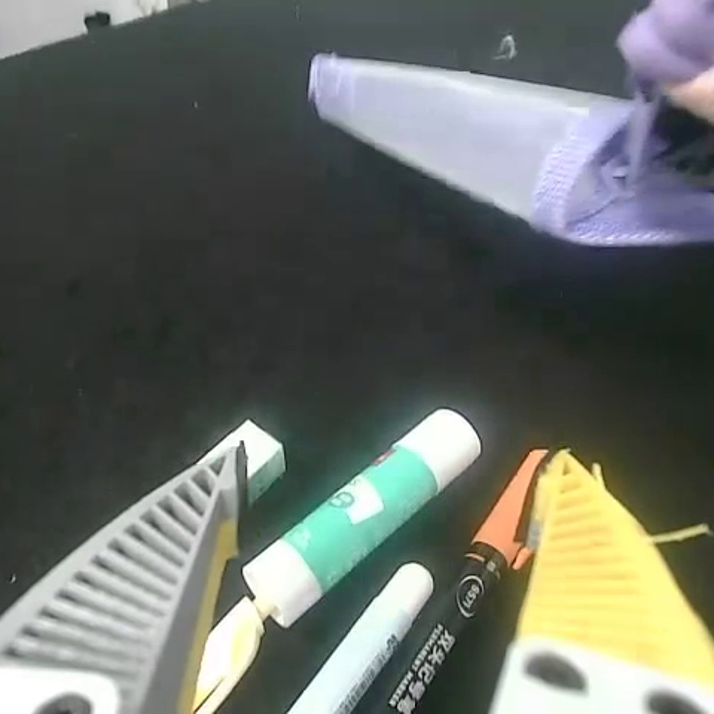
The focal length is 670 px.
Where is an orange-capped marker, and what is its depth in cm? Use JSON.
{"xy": [490, 543], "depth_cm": 19.7}
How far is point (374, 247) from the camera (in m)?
0.295
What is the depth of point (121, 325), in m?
0.269
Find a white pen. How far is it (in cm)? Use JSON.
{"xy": [363, 653], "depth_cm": 17.9}
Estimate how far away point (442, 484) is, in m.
0.210
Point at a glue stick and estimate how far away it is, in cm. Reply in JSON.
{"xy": [363, 512], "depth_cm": 19.8}
